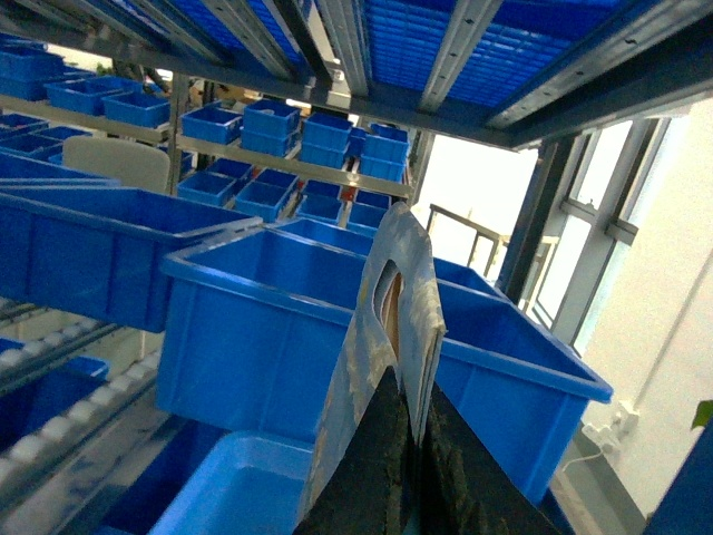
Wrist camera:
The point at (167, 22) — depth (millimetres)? about 708 millimetres
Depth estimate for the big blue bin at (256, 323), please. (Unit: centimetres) about 41.2 centimetres
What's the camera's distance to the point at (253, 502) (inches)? about 17.4 inches
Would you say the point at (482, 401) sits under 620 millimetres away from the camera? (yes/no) yes
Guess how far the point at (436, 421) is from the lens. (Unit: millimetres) about 76 millimetres
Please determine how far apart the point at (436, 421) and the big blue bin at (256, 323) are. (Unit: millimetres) about 354 millimetres
